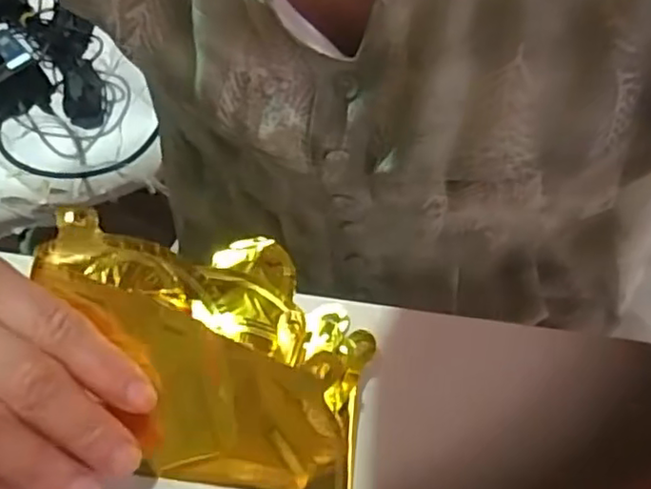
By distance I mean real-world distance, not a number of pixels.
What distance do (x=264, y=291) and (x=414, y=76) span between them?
11.6cm

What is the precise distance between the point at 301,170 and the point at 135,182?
482mm

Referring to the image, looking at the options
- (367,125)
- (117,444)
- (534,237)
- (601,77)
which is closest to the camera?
(601,77)

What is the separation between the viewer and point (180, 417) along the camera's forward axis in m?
0.261

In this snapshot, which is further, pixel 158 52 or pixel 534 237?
pixel 534 237

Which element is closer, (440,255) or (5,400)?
(5,400)

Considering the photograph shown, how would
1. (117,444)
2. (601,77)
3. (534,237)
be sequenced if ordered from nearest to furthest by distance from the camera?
(601,77) < (117,444) < (534,237)

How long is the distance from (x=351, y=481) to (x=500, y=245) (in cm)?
14.7

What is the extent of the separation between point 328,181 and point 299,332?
0.079 m

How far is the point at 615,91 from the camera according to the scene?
21.7 centimetres

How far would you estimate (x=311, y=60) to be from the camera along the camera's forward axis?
0.871 ft

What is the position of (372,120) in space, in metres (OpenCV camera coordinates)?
(0.022, -0.055, 0.271)

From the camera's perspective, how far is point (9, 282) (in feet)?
0.778

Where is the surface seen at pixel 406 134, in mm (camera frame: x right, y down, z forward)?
(36, -48, 266)

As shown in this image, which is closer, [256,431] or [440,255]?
[256,431]

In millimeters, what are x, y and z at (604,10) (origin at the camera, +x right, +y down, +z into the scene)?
(95, -79, 196)

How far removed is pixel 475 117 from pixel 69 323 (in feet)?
0.567

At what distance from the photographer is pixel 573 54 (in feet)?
0.691

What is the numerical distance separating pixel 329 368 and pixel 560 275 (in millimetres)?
170

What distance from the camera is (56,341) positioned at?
237mm

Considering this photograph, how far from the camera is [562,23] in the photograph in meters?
0.203

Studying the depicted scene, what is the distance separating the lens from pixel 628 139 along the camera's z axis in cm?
24.3

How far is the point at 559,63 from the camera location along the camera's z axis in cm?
21.3
